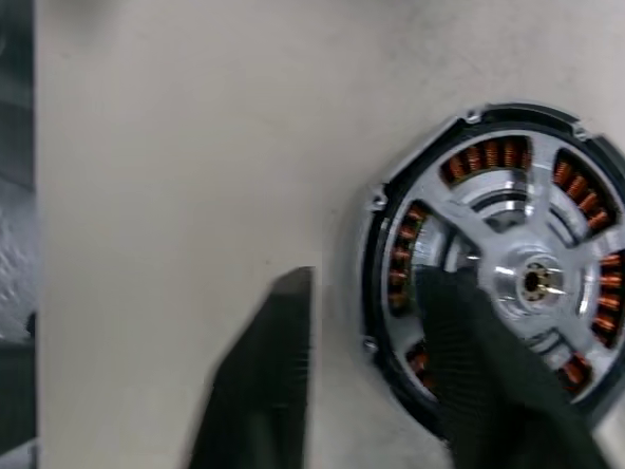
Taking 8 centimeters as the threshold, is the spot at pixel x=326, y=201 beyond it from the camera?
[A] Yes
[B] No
A
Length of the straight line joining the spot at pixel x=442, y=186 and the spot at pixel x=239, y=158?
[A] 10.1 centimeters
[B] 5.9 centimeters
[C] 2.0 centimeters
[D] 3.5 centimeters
B
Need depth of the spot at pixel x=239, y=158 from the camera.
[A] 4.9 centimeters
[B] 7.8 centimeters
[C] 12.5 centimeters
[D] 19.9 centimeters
C
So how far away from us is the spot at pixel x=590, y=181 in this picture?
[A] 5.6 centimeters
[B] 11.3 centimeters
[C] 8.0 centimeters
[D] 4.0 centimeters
B
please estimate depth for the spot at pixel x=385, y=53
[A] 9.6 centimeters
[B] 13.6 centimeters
B
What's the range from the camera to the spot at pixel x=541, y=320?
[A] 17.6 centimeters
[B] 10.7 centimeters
B
